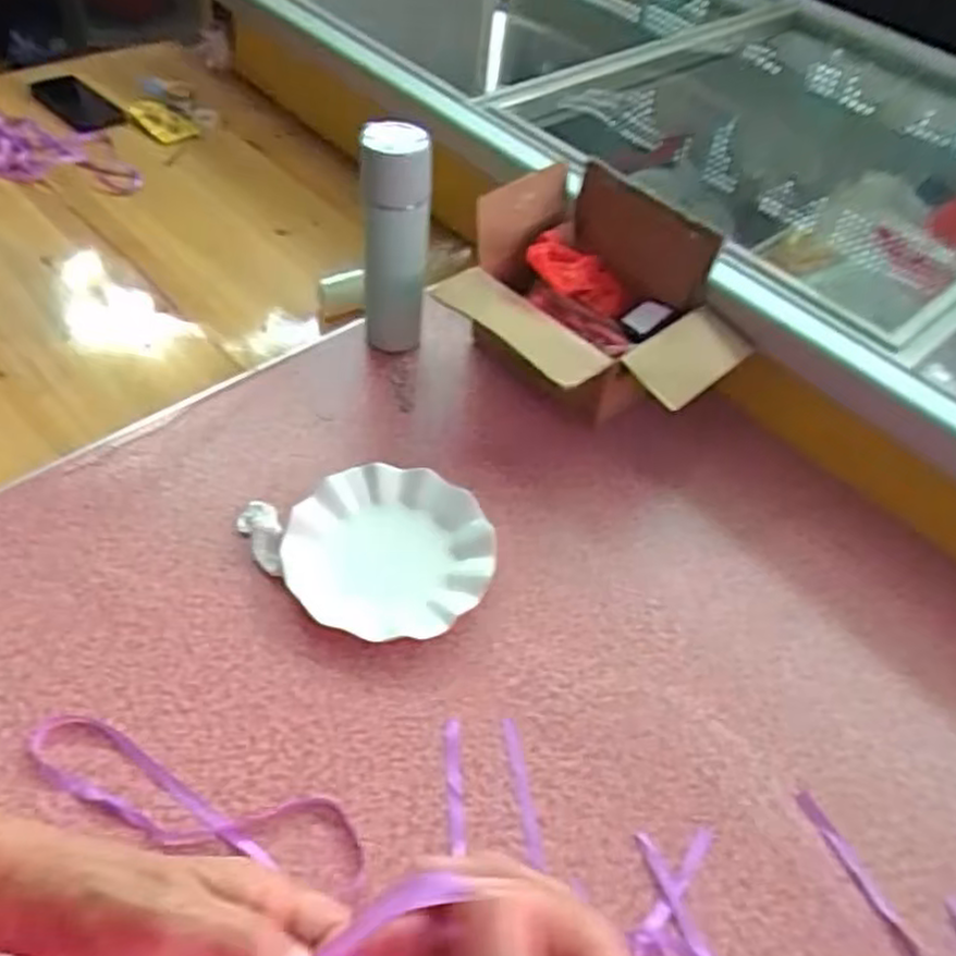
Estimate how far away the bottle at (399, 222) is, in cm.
84.8
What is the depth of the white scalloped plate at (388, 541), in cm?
72.0
